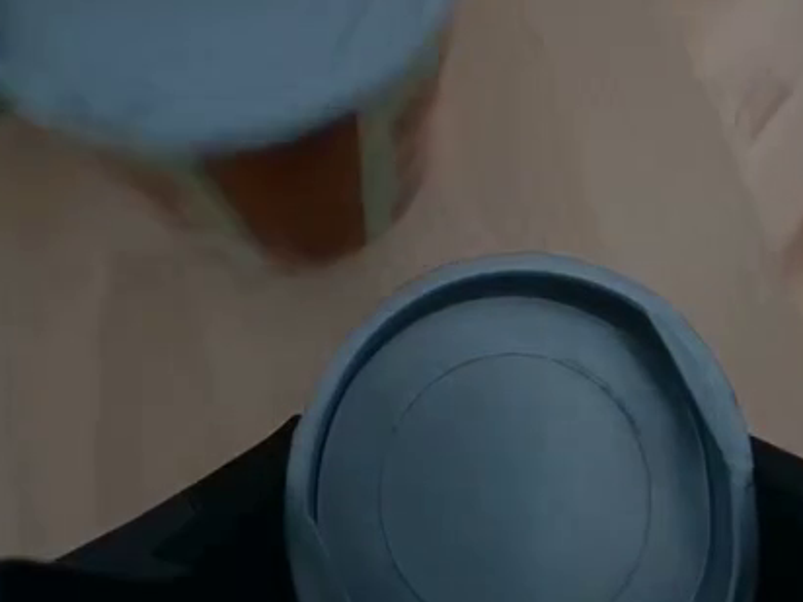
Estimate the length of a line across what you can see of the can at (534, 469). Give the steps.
Real span: about 6.2 cm
Opposite edges: (289, 469), (751, 469)
Span in pixels = 751 - 289 = 462 px
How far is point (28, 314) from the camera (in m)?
0.120
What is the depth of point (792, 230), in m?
0.304
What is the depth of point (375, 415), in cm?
9.7
